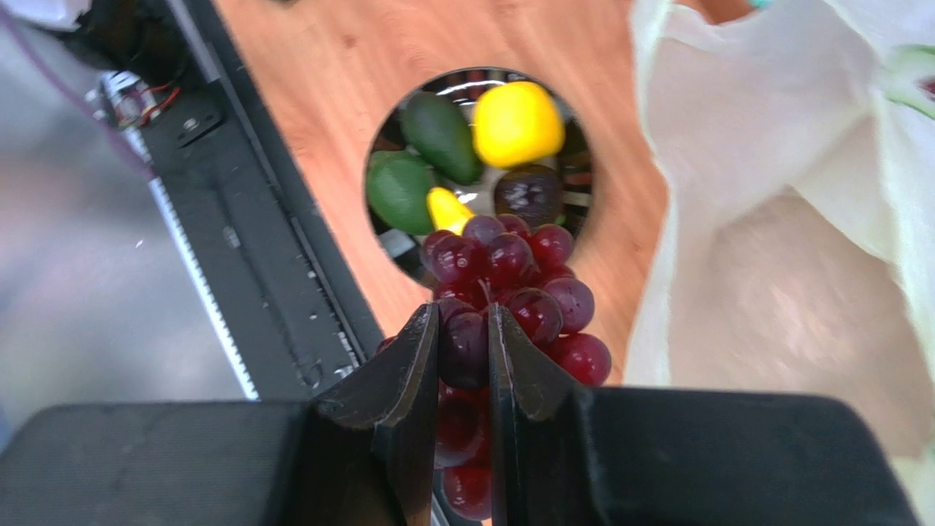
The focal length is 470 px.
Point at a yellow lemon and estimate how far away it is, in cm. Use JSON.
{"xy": [517, 115], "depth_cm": 39.8}
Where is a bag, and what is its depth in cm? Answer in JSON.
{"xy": [745, 331], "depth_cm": 42.6}
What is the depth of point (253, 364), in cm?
50.7
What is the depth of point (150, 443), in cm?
3.2
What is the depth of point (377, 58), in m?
0.505
